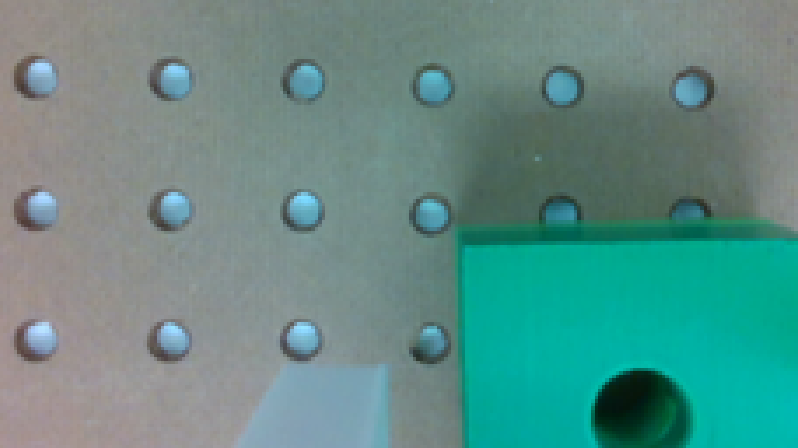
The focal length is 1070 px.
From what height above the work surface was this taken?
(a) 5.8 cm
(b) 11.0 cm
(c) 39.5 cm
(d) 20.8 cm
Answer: d
